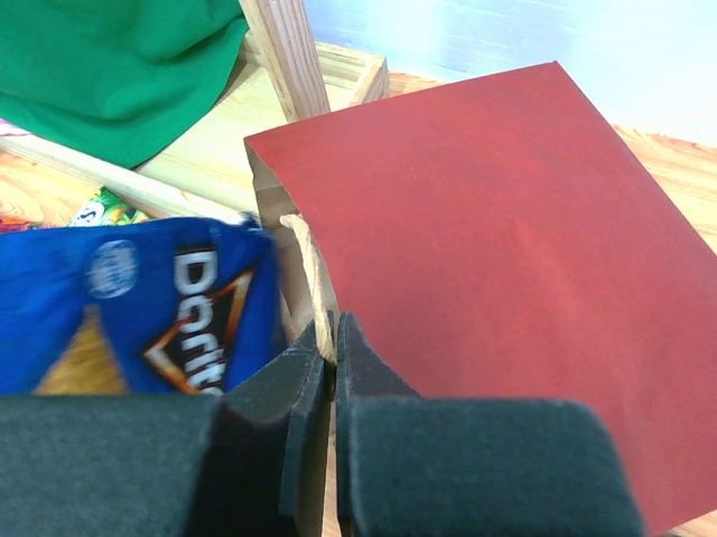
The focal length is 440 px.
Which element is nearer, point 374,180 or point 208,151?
point 374,180

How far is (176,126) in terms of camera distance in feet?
1.70

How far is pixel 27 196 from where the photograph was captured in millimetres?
518

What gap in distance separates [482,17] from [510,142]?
0.27m

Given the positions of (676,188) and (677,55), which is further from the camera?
(676,188)

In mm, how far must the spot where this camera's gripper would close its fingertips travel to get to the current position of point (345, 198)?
79

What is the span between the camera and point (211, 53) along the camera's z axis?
0.51m

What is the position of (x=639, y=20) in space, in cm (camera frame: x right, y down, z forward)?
(24.3, -21.0, 37.0)

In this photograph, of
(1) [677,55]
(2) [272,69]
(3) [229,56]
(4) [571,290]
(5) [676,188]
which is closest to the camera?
(4) [571,290]

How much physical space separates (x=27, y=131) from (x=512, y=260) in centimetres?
52.1

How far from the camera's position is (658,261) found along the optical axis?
203 millimetres

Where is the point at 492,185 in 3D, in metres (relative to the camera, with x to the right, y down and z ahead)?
(0.068, -0.040, 0.216)

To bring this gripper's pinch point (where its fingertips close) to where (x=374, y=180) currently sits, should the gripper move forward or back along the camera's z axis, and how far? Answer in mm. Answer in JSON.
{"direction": "forward", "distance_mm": 65}

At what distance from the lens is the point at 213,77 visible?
1.700 ft

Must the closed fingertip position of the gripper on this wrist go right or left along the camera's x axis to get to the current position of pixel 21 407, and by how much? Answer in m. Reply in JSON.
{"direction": "left", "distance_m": 0.019}

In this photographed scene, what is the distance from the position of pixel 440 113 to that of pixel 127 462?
0.23 metres

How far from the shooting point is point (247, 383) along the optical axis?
0.08m

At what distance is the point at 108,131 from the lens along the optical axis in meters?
0.49

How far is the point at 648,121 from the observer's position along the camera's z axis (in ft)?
1.45

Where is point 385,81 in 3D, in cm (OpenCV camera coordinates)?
(3.4, -20.5, 48.0)

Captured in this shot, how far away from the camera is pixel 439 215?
20.8cm

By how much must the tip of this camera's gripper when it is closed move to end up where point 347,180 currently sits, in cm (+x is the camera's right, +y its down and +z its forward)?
(0.3, -6.1, 6.5)

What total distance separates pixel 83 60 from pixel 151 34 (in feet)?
0.25

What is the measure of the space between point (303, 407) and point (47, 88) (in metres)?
0.52

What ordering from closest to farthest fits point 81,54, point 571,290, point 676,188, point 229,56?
point 571,290
point 676,188
point 81,54
point 229,56

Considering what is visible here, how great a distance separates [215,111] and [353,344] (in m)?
0.49

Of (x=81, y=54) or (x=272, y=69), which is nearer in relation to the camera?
(x=272, y=69)
